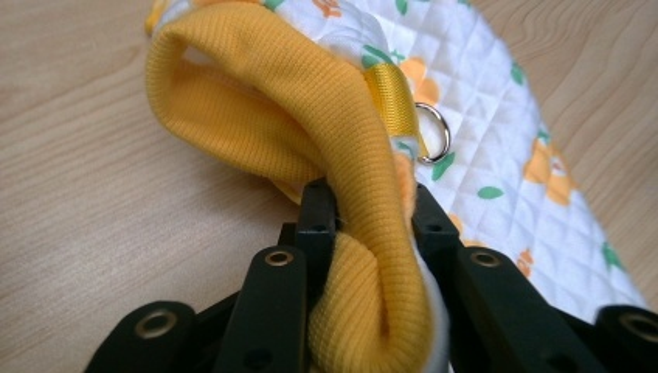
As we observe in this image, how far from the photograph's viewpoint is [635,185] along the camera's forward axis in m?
0.164

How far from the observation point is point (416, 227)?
0.081 metres

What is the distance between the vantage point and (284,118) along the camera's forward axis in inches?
3.63

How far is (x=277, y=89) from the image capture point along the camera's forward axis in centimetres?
8.3

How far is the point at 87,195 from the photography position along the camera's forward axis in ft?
0.383

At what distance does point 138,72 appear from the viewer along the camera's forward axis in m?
0.140

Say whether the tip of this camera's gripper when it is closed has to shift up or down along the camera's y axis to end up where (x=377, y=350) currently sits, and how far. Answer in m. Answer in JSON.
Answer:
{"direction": "down", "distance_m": 0.024}

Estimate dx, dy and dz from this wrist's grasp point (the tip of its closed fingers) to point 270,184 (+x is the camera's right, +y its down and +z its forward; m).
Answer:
(-0.032, -0.009, 0.018)

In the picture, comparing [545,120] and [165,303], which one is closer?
[165,303]

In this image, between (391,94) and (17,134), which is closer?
(391,94)

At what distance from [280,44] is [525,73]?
0.159 m

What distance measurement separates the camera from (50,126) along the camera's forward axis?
12.4cm

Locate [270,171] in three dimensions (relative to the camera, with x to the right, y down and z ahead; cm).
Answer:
(-1.7, -0.4, 9.7)

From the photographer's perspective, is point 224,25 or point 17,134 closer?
point 224,25

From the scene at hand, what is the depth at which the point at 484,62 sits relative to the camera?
13.5 centimetres

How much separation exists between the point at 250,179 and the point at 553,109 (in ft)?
0.522

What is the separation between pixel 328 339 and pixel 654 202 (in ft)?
0.610

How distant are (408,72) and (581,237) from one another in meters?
0.089

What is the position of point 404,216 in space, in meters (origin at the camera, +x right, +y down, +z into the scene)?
(0.017, 0.007, 0.078)

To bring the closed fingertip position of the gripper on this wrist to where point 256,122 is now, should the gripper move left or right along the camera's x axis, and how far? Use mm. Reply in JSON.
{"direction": "left", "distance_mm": 30}

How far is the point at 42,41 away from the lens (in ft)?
0.452

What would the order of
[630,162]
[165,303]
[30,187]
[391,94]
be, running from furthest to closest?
1. [630,162]
2. [30,187]
3. [391,94]
4. [165,303]

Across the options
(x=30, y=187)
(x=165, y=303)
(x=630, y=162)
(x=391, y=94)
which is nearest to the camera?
(x=165, y=303)

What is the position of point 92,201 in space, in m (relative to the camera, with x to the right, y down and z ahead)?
(-0.082, 0.005, 0.116)

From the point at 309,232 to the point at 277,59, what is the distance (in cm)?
4.2

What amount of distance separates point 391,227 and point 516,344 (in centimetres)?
3.2

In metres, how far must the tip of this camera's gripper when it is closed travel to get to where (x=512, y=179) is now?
0.058
